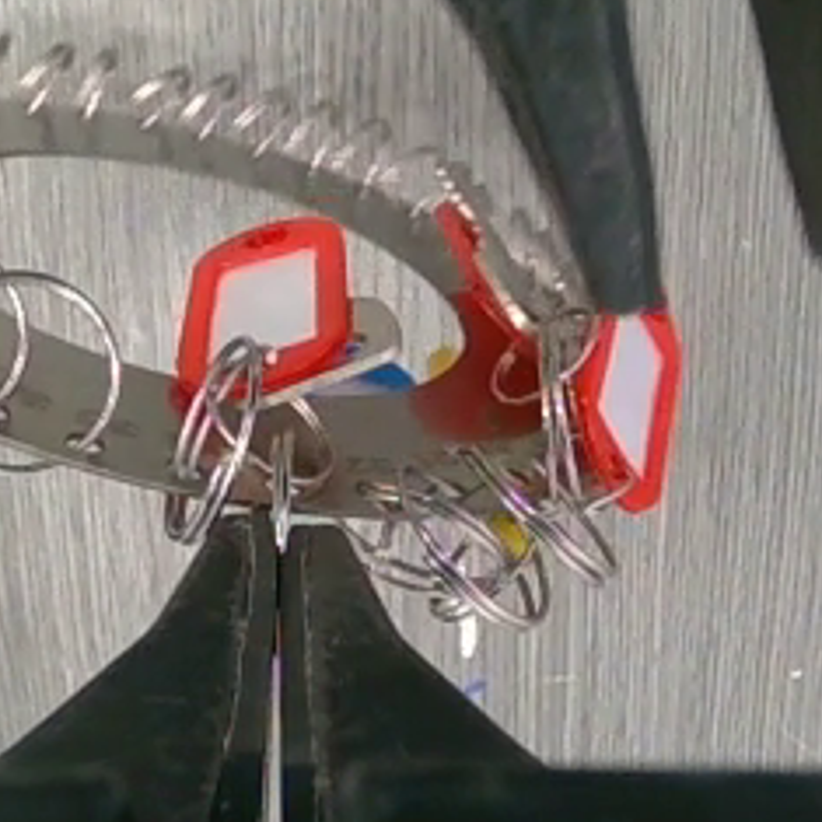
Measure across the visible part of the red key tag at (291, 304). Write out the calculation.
True size ~ 2.0 cm
Edges: (190, 304), (348, 304)
Size in pixels = 348 - 190 = 158 px
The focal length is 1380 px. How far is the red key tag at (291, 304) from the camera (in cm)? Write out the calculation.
Depth = focal length * true size / size in pixels = 1380 * 2.0 / 158 = 17.5 cm
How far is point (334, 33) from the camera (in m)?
0.309
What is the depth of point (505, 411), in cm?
16.3
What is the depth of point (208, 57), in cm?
31.2
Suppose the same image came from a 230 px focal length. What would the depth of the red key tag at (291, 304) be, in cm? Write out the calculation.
Depth = focal length * true size / size in pixels = 230 * 2.0 / 158 = 2.9 cm
